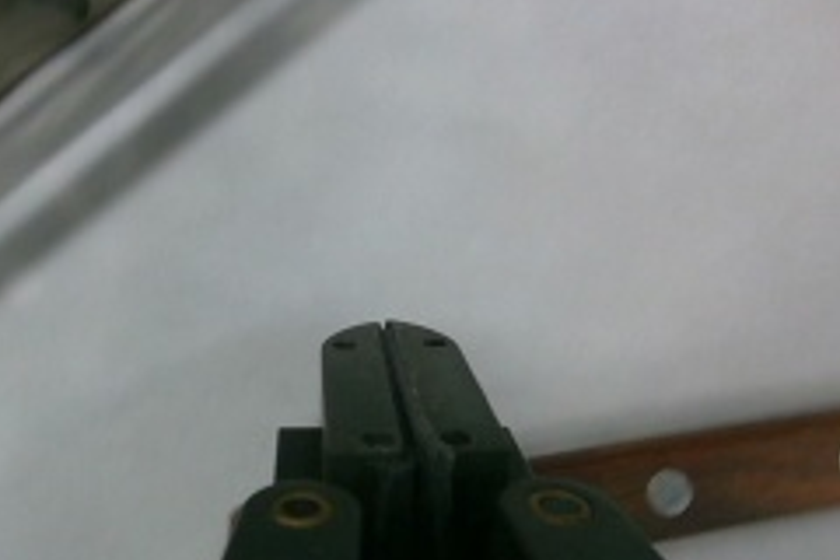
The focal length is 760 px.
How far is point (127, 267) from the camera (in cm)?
12.2
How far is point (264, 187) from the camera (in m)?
0.122
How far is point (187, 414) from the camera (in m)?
0.118
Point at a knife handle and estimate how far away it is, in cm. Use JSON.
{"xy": [694, 481], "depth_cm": 10.8}
